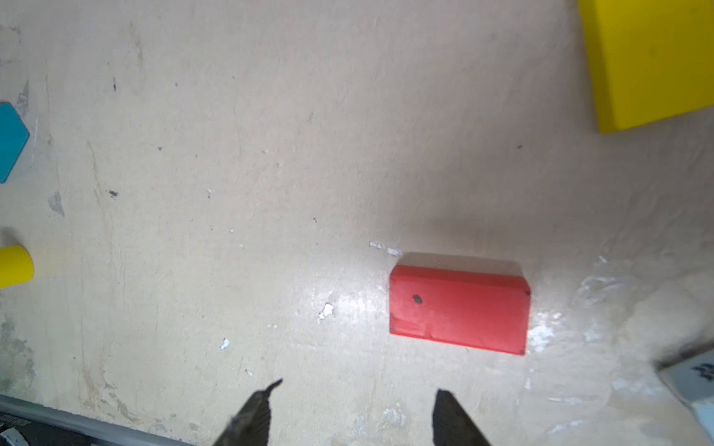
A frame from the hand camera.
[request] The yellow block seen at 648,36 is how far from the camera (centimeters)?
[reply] Somewhere near 10.8 cm.
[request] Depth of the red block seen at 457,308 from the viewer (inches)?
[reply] 5.6 in, roughly.
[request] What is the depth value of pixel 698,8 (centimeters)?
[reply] 10.3 cm, roughly.
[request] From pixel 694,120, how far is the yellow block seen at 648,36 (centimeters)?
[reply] roughly 3.7 cm
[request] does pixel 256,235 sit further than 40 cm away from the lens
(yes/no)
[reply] no
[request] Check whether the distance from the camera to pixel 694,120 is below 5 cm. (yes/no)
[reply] no
